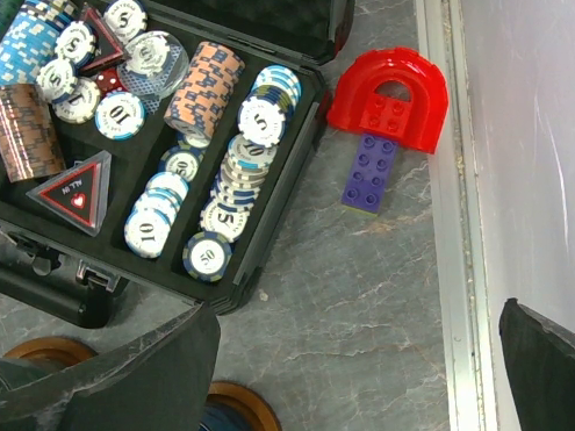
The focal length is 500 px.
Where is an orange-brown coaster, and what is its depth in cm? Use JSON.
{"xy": [52, 349], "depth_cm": 41.6}
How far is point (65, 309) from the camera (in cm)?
41.0
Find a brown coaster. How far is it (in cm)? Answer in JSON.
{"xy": [227, 393], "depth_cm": 40.6}
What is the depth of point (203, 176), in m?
0.391
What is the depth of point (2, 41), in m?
0.401
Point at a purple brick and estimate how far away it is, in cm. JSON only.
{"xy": [378, 149], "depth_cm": 42.5}
